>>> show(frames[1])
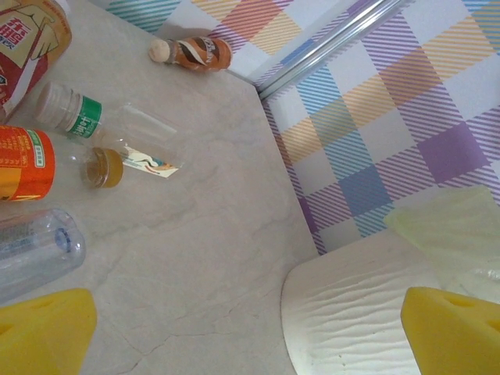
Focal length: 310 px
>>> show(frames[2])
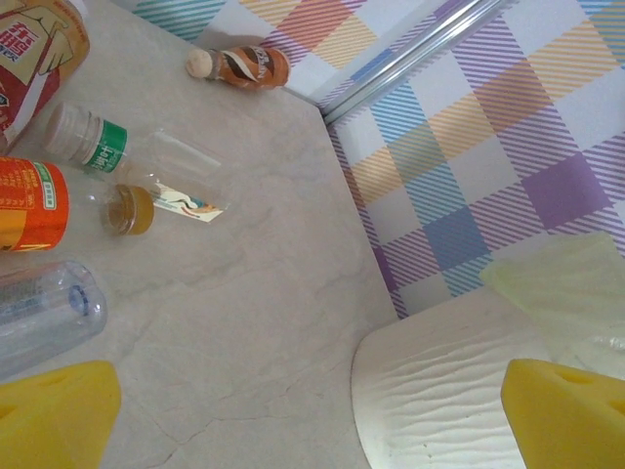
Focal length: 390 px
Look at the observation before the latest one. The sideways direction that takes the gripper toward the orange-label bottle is left.
